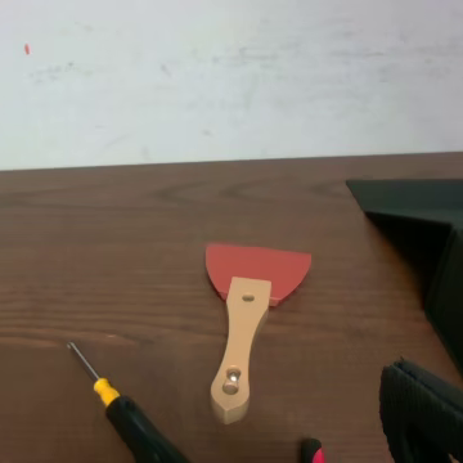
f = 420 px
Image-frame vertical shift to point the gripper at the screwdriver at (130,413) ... down
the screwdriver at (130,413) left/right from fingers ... 3 centimetres to the left
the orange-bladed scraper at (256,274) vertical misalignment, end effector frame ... 12 centimetres down
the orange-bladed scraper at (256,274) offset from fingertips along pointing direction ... 24 centimetres
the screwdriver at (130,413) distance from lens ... 25 centimetres
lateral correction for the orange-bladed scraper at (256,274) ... right
